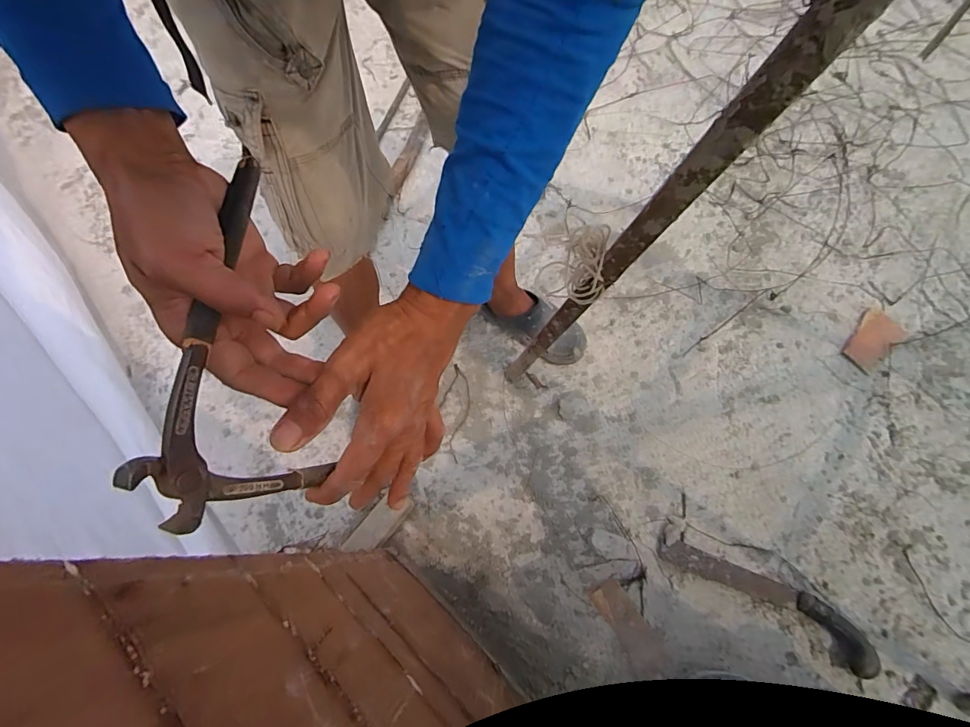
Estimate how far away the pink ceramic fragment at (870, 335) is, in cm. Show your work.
Opposite edges: (891, 317), (851, 362)
Physical span ≈ 13.1 cm
Apparent span = √((891 − 851)² + (362 − 317)²) = 60 px
Focal length ≈ 440 px
Depth = focal length × physical span / apparent span = 440 × 13.1 / 60 = 96.1 cm
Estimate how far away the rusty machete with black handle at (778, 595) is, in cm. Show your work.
Opposite edges: (660, 543), (878, 672)
Physical span ≈ 44.2 cm
Apparent span = √((878 − 660)² + (672 − 543)²) = 253 px
Depth = focal length × physical span / apparent span = 440 × 44.2 / 253 = 76.9 cm
